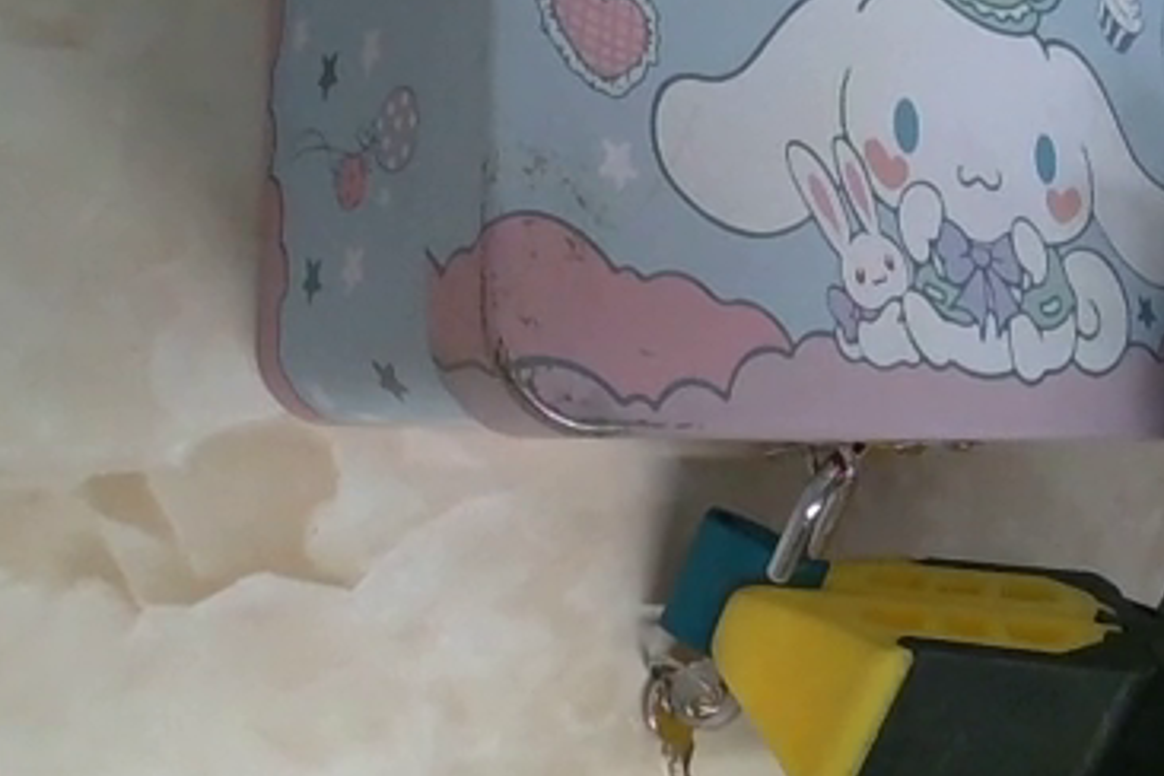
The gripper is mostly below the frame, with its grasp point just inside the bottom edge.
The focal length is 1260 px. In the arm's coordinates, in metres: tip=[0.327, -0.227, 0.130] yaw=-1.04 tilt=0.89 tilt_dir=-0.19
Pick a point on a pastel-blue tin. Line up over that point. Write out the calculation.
Pastel-blue tin: pixel (720, 4)
Where the gripper would land: (115, 635)
Offset right in the image ≈ 0.047 m
Offset up in the image ≈ 0.085 m
Image right, in the arm's axes = (cos(yaw), sin(yaw)) = (cos(-1.04), sin(-1.04)) = (0.506, -0.862)
Image up, in the arm's axes = (-sin(yaw), cos(yaw)) = (0.862, 0.506)
Move = offset right × image right + offset up × image up = 0.047 × (0.506, -0.862) + 0.085 × (0.862, 0.506) = (0.097, 0.002) m
Goal = tip + move = (0.327, -0.227) + (0.097, 0.002) = (0.424, -0.225) m
Distance to move = √(0.097² + 0.002²) = 0.097 m
Lined up already (within 0.02 m)? 0.097 ≥ 0.02, so no
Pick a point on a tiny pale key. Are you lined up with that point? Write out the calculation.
Tiny pale key: pixel (679, 733)
Where the gripper would land: (115, 635)
Offset right in the image ≈ 0.108 m
Offset up in the image ≈ -0.023 m
Image right, in the arm's axes = (cos(yaw), sin(yaw)) = (cos(-1.04), sin(-1.04)) = (0.506, -0.862)
Image up, in the arm's axes = (-sin(yaw), cos(yaw)) = (0.862, 0.506)
Move = offset right × image right + offset up × image up = 0.108 × (0.506, -0.862) + (-0.023) × (0.862, 0.506) = (0.035, -0.105) m
Goal = tip + move = (0.327, -0.227) + (0.035, -0.105) = (0.362, -0.332) m
Distance to move = √(0.035² + (-0.105)²) = 0.111 m
Lined up (within 0.02 m)? 0.111 ≥ 0.02, so no
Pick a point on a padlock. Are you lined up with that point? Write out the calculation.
Padlock: pixel (720, 564)
Where the gripper would land: (115, 635)
Offset right in the image ≈ 0.106 m
Offset up in the image ≈ 0.009 m
Image right, in the arm's axes = (cos(yaw), sin(yaw)) = (cos(-1.04), sin(-1.04)) = (0.506, -0.862)
Image up, in the arm's axes = (-sin(yaw), cos(yaw)) = (0.862, 0.506)
Move = offset right × image right + offset up × image up = 0.106 × (0.506, -0.862) + 0.009 × (0.862, 0.506) = (0.061, -0.087) m
Goal = tip + move = (0.327, -0.227) + (0.061, -0.087) = (0.388, -0.314) m
Distance to move = √(0.061² + (-0.087)²) = 0.106 m
Lined up (within 0.02 m)? 0.106 ≥ 0.02, so no
